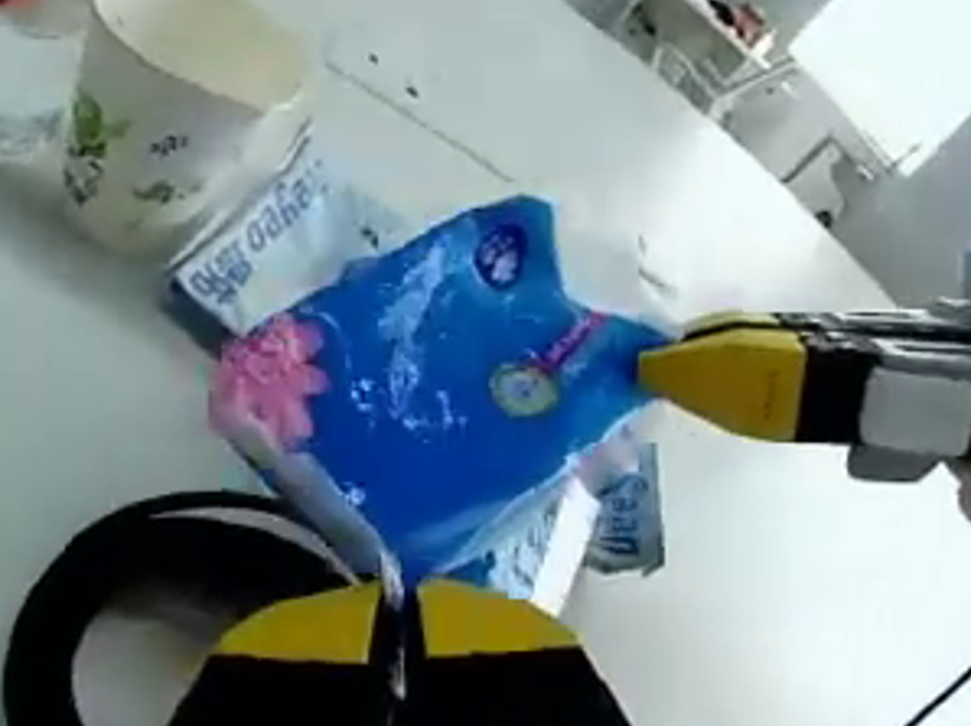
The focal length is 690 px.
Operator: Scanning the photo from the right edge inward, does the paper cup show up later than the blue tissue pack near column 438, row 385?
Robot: yes
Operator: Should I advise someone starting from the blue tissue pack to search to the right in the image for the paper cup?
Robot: no
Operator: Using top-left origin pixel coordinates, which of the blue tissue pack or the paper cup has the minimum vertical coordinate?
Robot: the paper cup
